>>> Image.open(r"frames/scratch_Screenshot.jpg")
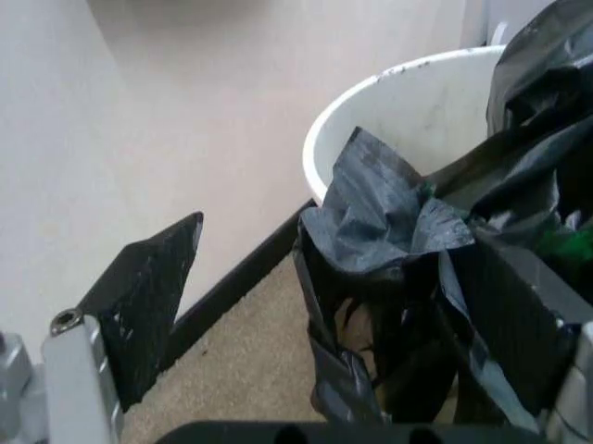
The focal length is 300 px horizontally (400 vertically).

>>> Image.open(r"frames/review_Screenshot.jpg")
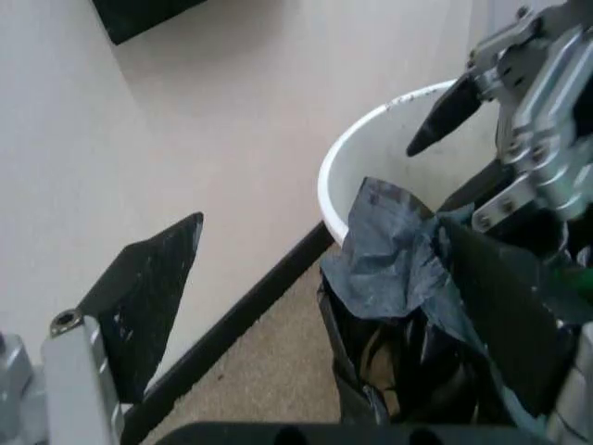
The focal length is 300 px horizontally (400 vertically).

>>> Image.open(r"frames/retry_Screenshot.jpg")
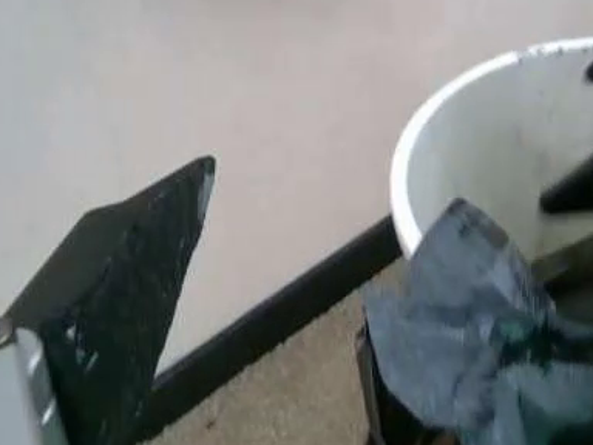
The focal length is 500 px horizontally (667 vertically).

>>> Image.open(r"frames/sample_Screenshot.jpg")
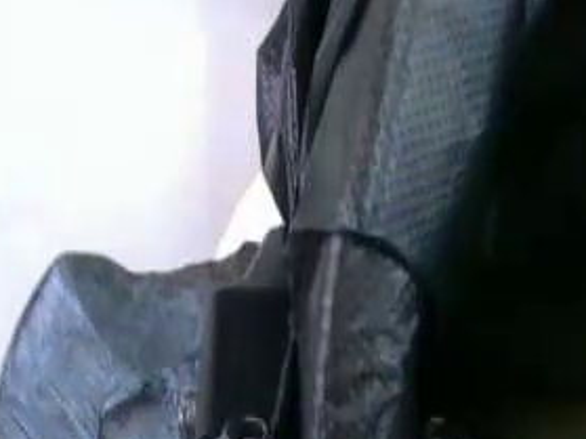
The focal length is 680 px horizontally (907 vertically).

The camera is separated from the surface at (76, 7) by 14.9 inches.
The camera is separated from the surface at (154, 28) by 15.7 inches.
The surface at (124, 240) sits 18.5 inches from the camera.
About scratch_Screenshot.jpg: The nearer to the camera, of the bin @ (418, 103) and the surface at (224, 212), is the bin @ (418, 103).
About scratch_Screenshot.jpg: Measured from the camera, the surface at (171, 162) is 17.5 inches away.
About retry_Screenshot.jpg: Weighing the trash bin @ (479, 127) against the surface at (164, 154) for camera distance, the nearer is the trash bin @ (479, 127).
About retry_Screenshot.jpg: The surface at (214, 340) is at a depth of 23.2 inches.
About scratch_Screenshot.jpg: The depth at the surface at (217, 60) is 17.6 inches.
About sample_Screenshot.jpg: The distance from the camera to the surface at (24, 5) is 14.6 inches.
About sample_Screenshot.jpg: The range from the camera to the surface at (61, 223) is 17.6 inches.
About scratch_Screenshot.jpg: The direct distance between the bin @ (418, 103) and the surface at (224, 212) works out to 13.0 inches.
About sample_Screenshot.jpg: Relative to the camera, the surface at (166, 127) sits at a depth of 17.1 inches.
